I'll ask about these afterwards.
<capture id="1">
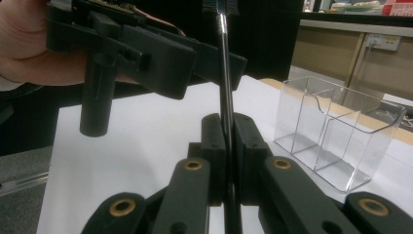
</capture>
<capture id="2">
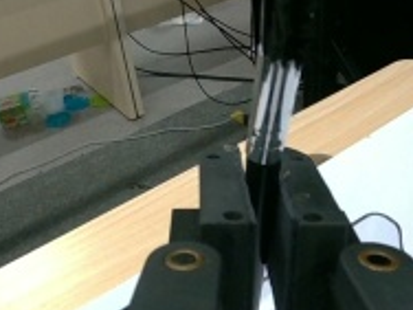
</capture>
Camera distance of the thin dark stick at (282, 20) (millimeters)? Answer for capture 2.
The depth of the thin dark stick at (282, 20) is 76 mm.
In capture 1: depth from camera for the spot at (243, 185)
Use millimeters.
The spot at (243, 185) lies at roughly 78 mm from the camera.
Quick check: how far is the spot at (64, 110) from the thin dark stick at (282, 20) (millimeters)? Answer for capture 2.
The spot at (64, 110) and the thin dark stick at (282, 20) are 1920 mm apart.
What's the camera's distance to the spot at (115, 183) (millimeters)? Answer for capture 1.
The camera is separated from the spot at (115, 183) by 267 mm.
